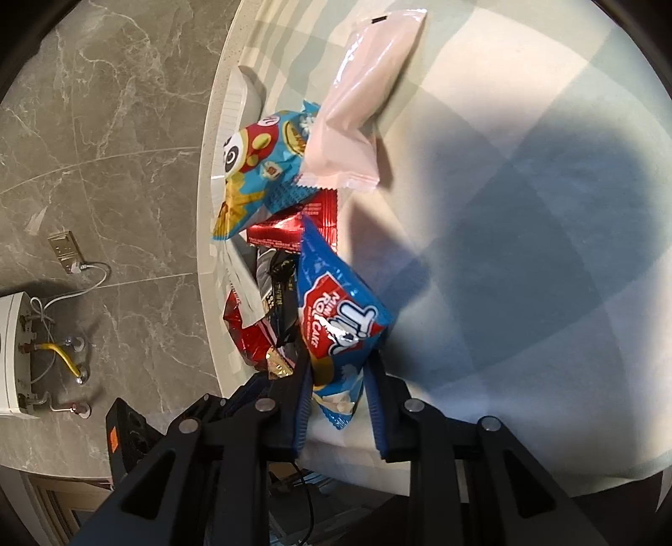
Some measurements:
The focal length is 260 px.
Guess how far point [411, 431] is from the lens. Answer in inches.
Answer: Around 2.8 inches.
am i right that point [164, 331] is further from camera than the pale pink packet at [369, 96]
Answer: Yes.
How much extra depth does point [185, 313] have over point [388, 397]? Answer in inches.
Answer: Around 22.3 inches.
how far away is the pale pink packet at [369, 96] from point [492, 219]
Answer in inches.
Answer: Around 2.6 inches.
distance camera point [518, 346]
Answer in inches.
Answer: Around 2.6 inches.
Tell me the distance from the camera to point [348, 101]. Answer in inches.
Answer: Around 3.2 inches.
How far does point [492, 219] lie from the point of view of this shot? Answer in inches.
Answer: Around 2.7 inches.
Measure how far point [388, 397] and point [411, 431] are from each other. Answer in inches.
Answer: Around 0.7 inches.
